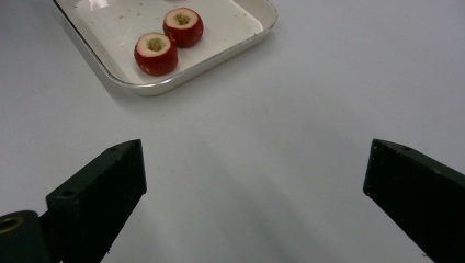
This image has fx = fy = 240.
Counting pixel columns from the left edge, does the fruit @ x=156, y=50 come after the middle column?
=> no
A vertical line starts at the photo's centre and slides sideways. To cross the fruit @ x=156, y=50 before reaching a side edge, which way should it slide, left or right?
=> left
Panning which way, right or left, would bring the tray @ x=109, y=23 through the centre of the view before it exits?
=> left
